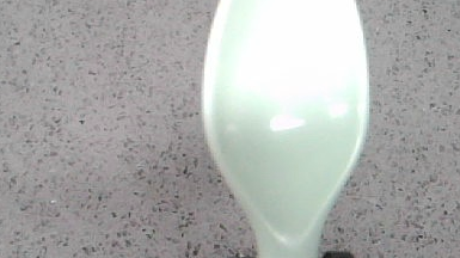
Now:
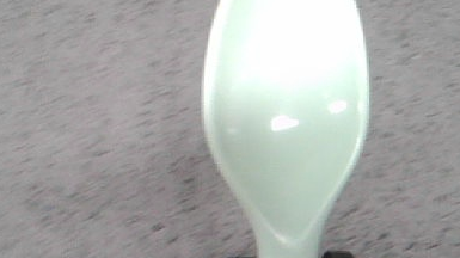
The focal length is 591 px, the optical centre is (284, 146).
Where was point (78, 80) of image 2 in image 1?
[165, 48]
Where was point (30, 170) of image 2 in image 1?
[121, 130]
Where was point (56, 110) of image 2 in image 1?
[145, 75]
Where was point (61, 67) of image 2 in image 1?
[149, 35]
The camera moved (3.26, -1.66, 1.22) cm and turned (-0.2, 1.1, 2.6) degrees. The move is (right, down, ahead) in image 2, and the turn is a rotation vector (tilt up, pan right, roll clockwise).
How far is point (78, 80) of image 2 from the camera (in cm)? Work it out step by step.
In image 1: (165, 48)
Lens distortion: small
Corrected for the turn = (165, 48) rotated by (0.2, -1.1, -2.6) degrees = (149, 51)
Disparity in x = 149 − 78 = 71 px
Pixels from centre = 149 − 284 = -135 px
Depth = (focal length × move right − pixels from centre × move ahead) ÷ disparity = (591 × 3.26 − (-135) × 1.22) ÷ 71 = (1926.66 − (-164.7)) ÷ 71 = 2091.36 ÷ 71 = 29.5 cm
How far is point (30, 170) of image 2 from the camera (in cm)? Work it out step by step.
In image 1: (121, 130)
Lens distortion: small
Corrected for the turn = (121, 130) rotated by (0.2, -1.1, -2.6) degrees = (108, 136)
Disparity in x = 108 − 30 = 78 px
Pixels from centre = 108 − 284 = -176 px
Depth = (focal length × move right − pixels from centre × move ahead) ÷ disparity = (591 × 3.26 − (-176) × 1.22) ÷ 78 = (1926.66 − (-214.72)) ÷ 78 = 2141.38 ÷ 78 = 27.5 cm
